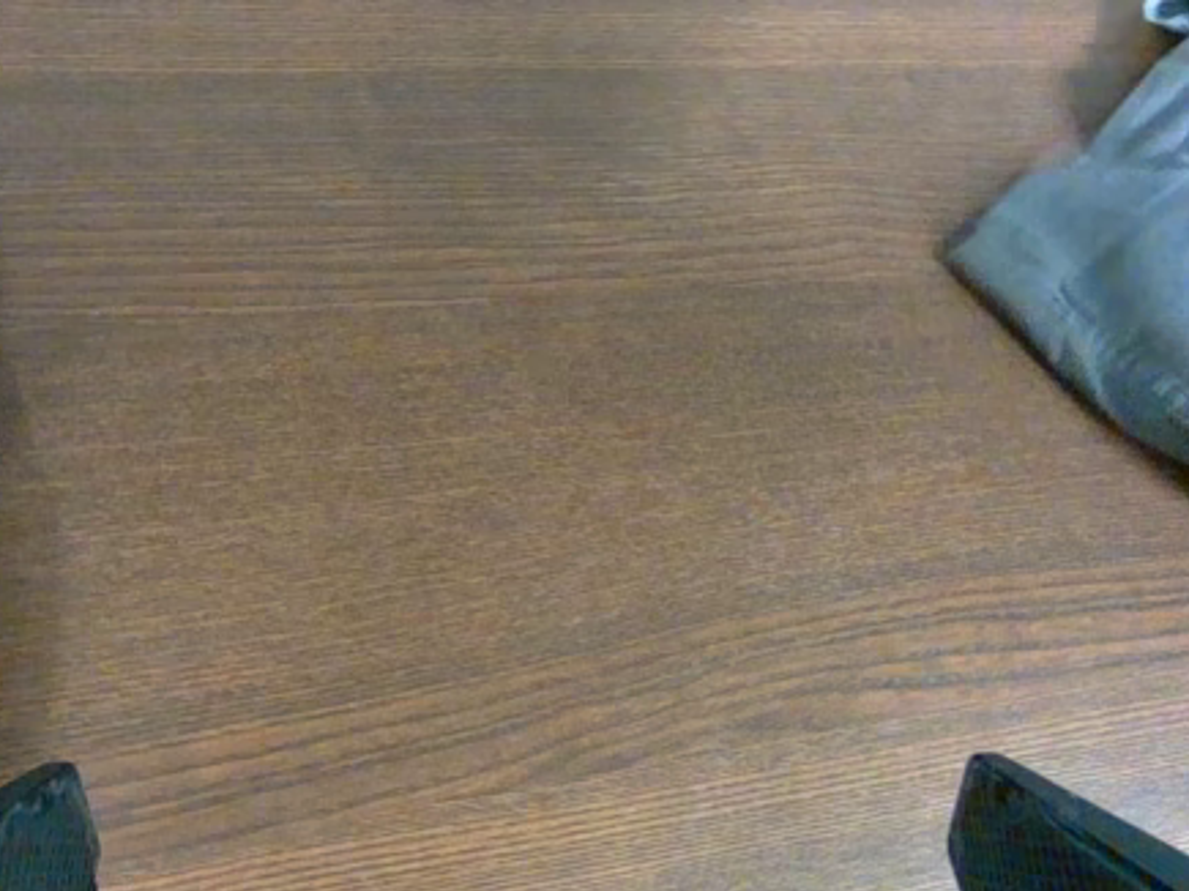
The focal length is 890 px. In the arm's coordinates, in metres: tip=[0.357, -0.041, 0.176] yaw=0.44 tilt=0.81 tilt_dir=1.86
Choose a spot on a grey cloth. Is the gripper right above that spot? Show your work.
Grey cloth: at (1187, 258)
Where the gripper would land: (429, 805)
Error right in the picture ≈ 0.300 m
Error up in the picture ≈ 0.215 m
Picture right, in the arm's axes = (cos(yaw), sin(yaw)) = (cos(0.44), sin(0.44)) = (0.905, 0.426)
Picture up, in the arm's axes = (-sin(yaw), cos(yaw)) = (-0.426, 0.905)
Move = error right × picture right + error up × picture up = 0.300 × (0.905, 0.426) + 0.215 × (-0.426, 0.905) = (0.180, 0.322) m
New position = tip + move = (0.357, -0.041) + (0.180, 0.322) = (0.537, 0.281) m
Distance to move = √(0.180² + 0.322²) = 0.369 m
Lined up (within 0.02 m)? 0.369 ≥ 0.02, so no
